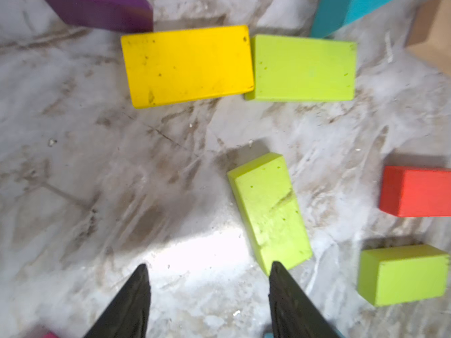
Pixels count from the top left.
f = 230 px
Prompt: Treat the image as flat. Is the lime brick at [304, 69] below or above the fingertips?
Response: above

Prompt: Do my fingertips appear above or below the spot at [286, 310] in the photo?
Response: above

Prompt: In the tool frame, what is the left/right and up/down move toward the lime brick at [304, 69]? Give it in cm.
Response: 5 right, 7 up

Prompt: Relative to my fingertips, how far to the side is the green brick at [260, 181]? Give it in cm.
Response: 3 right

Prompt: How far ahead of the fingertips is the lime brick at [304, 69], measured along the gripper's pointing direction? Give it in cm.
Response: 6

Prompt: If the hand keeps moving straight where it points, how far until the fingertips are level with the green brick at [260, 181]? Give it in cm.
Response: 4

